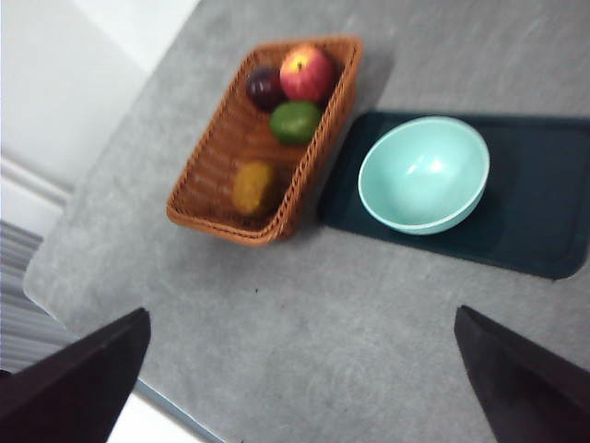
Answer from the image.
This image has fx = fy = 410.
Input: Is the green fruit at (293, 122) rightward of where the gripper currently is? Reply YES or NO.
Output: NO.
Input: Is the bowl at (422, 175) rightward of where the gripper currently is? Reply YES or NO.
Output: YES.
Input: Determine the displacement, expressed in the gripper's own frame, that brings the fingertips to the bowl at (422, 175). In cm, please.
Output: Right: 12.6 cm, down: 4.2 cm, forward: 32.0 cm.
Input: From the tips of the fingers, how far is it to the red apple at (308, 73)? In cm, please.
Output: 42.9 cm.
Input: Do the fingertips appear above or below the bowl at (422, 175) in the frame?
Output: Below.
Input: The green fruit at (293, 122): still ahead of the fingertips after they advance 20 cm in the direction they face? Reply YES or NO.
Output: YES.
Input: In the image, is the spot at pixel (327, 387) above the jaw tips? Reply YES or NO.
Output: NO.
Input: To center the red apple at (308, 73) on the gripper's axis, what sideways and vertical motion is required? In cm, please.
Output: Right: 0.7 cm, up: 5.6 cm.
